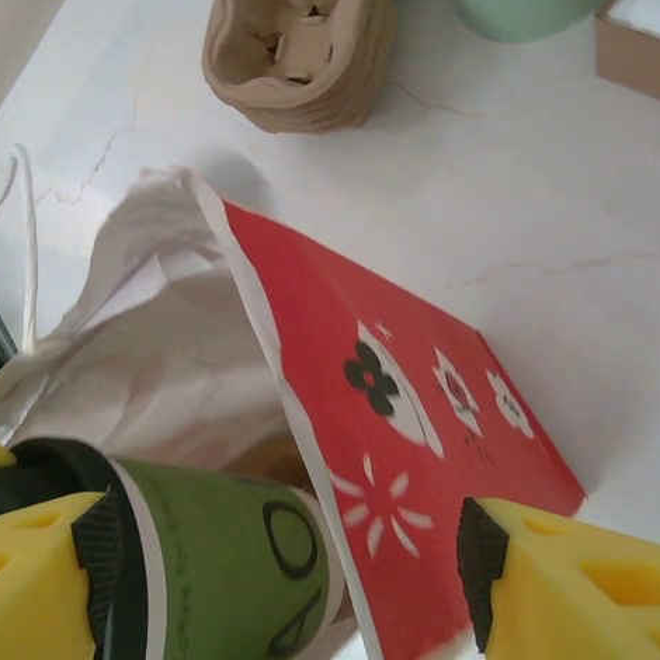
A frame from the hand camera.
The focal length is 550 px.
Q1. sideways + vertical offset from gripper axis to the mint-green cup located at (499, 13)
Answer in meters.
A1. right 0.123 / up 0.090

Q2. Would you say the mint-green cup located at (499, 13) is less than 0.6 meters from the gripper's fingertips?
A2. yes

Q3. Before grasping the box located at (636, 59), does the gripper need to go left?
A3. no

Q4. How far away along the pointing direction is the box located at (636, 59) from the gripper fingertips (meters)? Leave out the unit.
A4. 0.244

